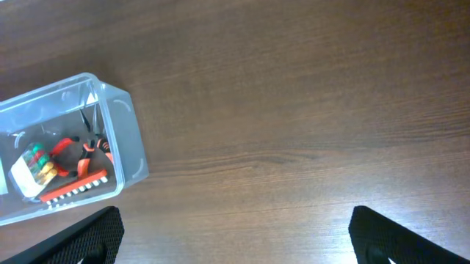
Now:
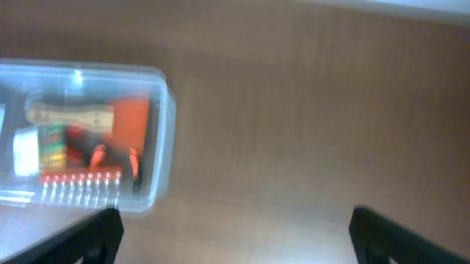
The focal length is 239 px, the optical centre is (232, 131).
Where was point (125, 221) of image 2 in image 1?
[126, 210]
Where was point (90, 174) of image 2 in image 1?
[83, 181]
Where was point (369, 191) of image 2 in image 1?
[337, 107]
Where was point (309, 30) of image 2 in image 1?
out of view
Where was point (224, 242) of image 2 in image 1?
[214, 202]
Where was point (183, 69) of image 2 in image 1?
[125, 59]
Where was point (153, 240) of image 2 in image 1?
[154, 219]
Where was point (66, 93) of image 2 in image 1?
[40, 120]
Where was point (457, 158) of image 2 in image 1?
[423, 37]
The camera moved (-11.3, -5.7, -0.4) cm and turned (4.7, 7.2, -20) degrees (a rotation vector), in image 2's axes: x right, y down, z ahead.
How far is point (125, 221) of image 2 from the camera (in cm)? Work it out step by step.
Same point in image 1: (126, 210)
Lens distortion: small
Without the rotation = (126, 210) rotated by (-4.7, -7.2, 20) degrees = (58, 188)
Disparity in x = 58 - 125 = -67 px
Pixels from centre = 58 - 232 = -174 px
Depth = (focal length * move right - pixels from centre * move ahead) / disparity = (239 * (-11.3) - (-174) * (-0.4)) / (-67) = (-2700.7 - 69.6) / (-67) = -2770.3 / (-67) = 41.3 cm
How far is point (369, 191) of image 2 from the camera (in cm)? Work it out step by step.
Same point in image 1: (337, 107)
Lens distortion: small
Without the rotation = (337, 107) rotated by (-4.7, -7.2, 20) degrees = (302, 158)
Disparity in x = 302 - 369 = -67 px
Pixels from centre = 302 - 232 = 70 px
Depth = (focal length * move right - pixels from centre * move ahead) / disparity = (239 * (-11.3) - 70 * (-0.4)) / (-67) = (-2700.7 - (-28)) / (-67) = -2672.7 / (-67) = 39.9 cm
